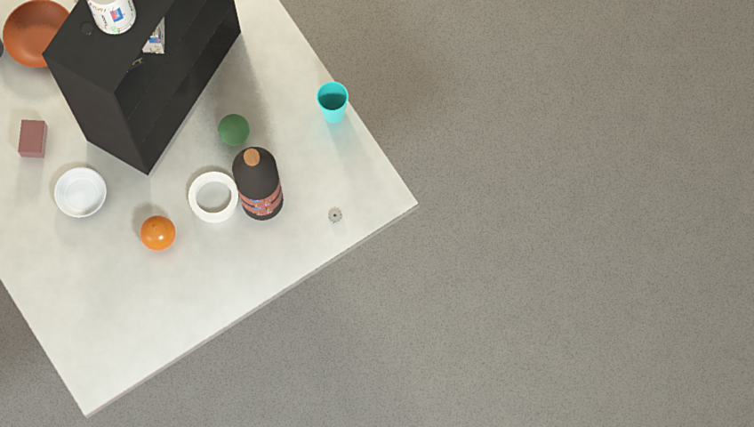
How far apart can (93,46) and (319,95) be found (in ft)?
1.943

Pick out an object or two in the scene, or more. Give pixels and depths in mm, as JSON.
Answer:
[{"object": "ball", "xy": [234, 129], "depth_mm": 3852}, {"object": "bottle", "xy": [258, 183], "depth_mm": 3633}]

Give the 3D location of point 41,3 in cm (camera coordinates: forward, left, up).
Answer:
(397.5, 71.8, 45.0)

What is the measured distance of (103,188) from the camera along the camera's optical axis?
152.34 inches

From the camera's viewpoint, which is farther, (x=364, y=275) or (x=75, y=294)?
(x=364, y=275)

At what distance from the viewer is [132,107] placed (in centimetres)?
356.7

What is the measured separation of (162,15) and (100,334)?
2.418 feet

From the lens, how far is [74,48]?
3.417m

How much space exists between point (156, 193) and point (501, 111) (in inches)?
41.67

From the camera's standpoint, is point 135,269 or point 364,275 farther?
point 364,275

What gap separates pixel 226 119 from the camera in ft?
12.673

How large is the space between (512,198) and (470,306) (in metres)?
0.288

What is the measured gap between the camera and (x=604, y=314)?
175.00 inches

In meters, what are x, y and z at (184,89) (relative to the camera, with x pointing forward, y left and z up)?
(3.939, 0.408, 0.263)

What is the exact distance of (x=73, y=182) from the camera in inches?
153.05

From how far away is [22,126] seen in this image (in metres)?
3.885

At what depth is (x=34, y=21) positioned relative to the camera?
13.074ft
